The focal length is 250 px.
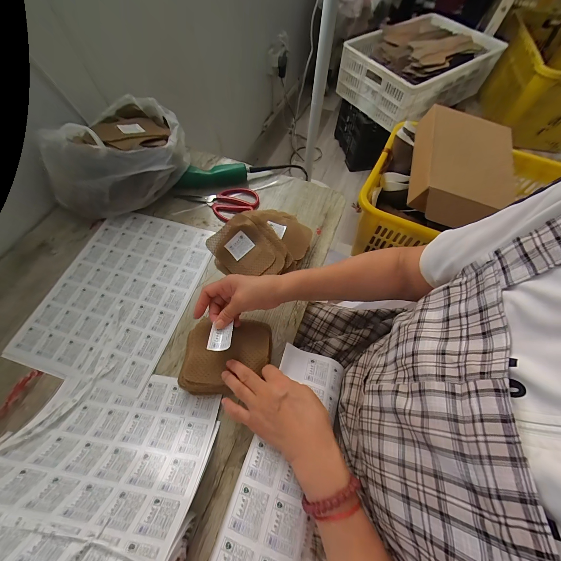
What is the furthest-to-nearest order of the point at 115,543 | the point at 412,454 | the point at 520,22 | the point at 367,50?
the point at 520,22 > the point at 367,50 > the point at 115,543 > the point at 412,454

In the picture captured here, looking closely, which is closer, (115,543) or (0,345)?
(115,543)

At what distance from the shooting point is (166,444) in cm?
34.3

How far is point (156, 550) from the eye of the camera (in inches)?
9.44

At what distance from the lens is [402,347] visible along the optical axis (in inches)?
10.49

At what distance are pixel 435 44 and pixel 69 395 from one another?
5.850 feet

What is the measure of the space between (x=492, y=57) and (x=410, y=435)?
172.5 centimetres

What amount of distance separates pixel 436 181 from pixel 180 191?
0.94 meters

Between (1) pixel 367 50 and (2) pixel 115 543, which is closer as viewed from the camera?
(2) pixel 115 543

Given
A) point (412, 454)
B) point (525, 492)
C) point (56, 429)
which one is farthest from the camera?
point (56, 429)

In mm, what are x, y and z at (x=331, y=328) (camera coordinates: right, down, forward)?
(96, 90, 464)

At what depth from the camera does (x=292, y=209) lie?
0.57 metres

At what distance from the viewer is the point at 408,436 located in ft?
0.71

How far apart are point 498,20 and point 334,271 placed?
2.15m

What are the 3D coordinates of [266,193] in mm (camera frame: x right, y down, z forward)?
(-33, -209, 596)

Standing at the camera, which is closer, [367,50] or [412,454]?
[412,454]

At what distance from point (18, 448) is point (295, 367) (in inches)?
14.66

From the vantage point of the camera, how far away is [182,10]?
2.978ft

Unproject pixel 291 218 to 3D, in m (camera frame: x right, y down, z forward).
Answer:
(0.023, -0.132, 0.527)

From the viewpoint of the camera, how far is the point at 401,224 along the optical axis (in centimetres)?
76.2

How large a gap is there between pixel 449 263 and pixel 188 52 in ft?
4.53

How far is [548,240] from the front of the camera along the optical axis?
0.619 ft

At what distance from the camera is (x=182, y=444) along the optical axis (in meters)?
0.34
